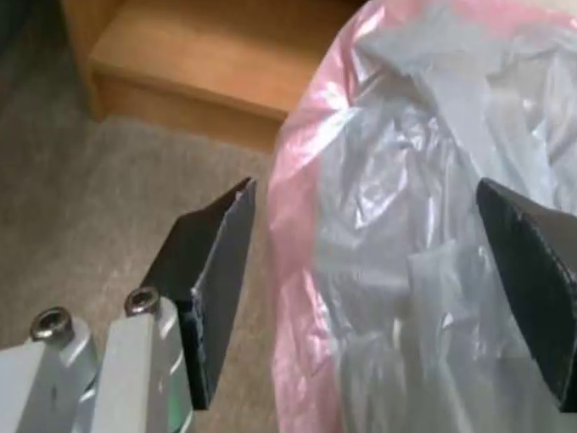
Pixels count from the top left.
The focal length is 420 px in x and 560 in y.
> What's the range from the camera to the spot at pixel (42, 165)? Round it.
About 46cm.
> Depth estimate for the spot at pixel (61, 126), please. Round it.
I'd say 49cm.
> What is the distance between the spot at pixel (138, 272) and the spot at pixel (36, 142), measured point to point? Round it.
~17cm
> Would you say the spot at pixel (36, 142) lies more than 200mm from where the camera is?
yes
